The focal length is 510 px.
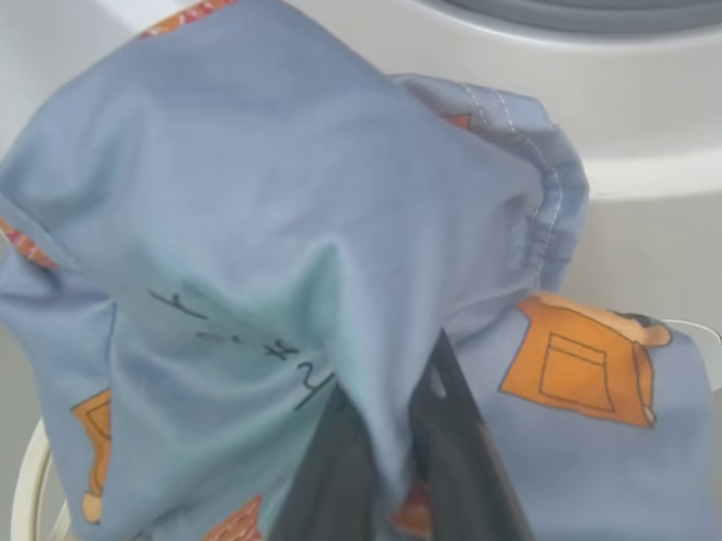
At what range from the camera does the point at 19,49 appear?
0.217 metres

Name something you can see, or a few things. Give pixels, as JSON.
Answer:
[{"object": "light blue garment", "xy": [249, 223]}]

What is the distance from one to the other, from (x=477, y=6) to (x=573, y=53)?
0.045 m

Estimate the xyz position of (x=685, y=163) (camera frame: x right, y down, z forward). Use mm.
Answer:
(156, -51, 228)

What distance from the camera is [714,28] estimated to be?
0.179m

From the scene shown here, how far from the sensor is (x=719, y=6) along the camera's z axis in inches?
6.72

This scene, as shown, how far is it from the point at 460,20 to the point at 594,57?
0.193 feet

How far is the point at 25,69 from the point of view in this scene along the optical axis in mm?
226

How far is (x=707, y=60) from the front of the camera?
191 mm

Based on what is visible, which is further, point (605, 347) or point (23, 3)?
point (23, 3)

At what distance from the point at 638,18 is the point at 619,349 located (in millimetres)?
147

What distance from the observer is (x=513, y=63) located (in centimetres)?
20.7

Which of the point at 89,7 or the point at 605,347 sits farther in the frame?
the point at 89,7

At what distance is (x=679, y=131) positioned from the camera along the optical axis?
0.219 metres

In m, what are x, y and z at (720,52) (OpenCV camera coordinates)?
(0.146, -0.089, 0.187)

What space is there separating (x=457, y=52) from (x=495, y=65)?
1.8 centimetres

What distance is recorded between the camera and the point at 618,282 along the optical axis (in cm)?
30.2
